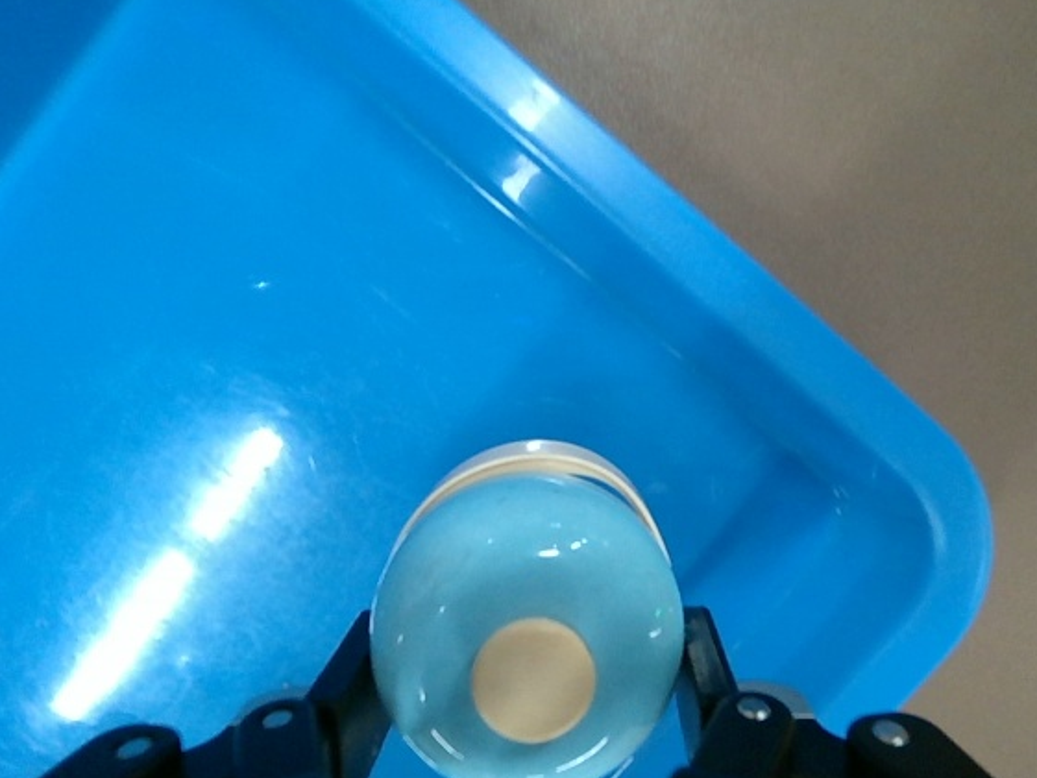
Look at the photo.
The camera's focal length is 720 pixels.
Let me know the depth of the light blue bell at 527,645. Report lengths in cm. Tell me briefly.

11.6 centimeters from the camera.

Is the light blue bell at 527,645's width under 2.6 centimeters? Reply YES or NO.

NO

